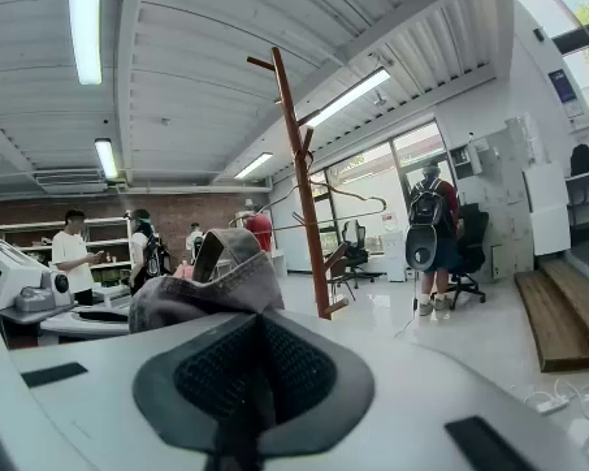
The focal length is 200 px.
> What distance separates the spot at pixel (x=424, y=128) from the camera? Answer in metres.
Its depth is about 2.90 meters.
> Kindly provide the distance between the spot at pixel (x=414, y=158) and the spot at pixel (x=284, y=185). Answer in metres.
3.06 meters
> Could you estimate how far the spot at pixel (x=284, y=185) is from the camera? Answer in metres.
It's roughly 5.00 meters from the lens.
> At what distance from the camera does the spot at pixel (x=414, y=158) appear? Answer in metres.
About 3.15 meters.
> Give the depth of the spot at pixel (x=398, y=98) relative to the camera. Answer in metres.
Estimated at 2.53 meters.
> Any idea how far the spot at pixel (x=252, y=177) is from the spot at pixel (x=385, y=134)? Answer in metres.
Just about 3.27 meters.
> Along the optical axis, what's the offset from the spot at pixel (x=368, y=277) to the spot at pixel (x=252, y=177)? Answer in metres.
The spot at pixel (x=252, y=177) is farther by 1.38 meters.
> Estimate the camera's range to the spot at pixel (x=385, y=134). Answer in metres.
It's 3.17 meters away.
